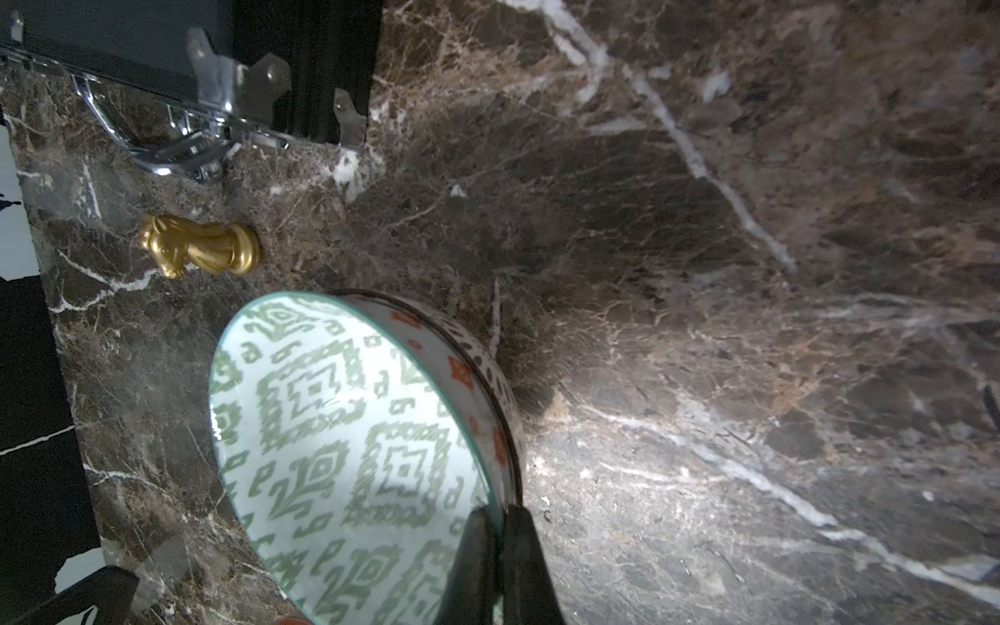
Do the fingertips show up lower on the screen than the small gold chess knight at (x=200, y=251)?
Yes.
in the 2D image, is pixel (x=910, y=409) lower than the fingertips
No.
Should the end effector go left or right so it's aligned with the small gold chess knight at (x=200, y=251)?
In the photo, the small gold chess knight at (x=200, y=251) is found to the left of the gripper.
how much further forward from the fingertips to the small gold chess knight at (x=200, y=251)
Depth-wise, along the approach, the small gold chess knight at (x=200, y=251) lies in front of the fingers by 12.1 centimeters.
